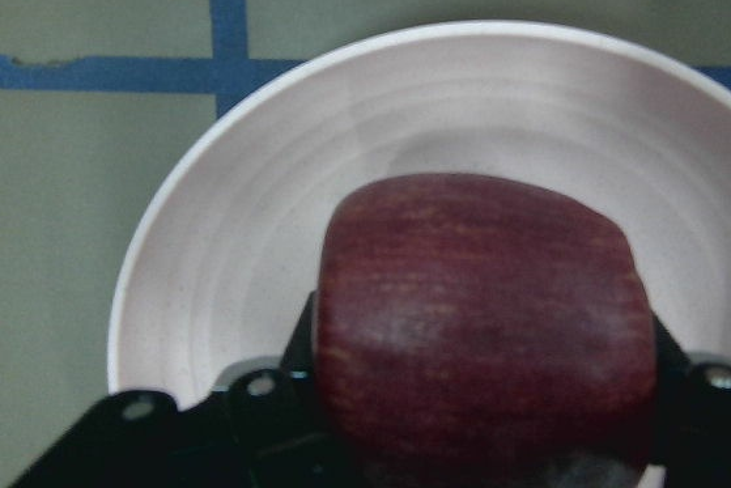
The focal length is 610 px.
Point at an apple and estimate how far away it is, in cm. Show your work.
Location: (484, 327)
Edges: (314, 329), (653, 329)
Apparent size = 653 - 314 = 339 px
True size ~ 6.1 cm
Depth = focal length * true size / apparent size = 610 * 6.1 / 339 = 11.0 cm
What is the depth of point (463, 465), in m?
0.101
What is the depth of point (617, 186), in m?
0.161
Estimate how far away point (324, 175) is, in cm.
16.3
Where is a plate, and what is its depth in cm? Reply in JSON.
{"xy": [579, 114], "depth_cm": 15.0}
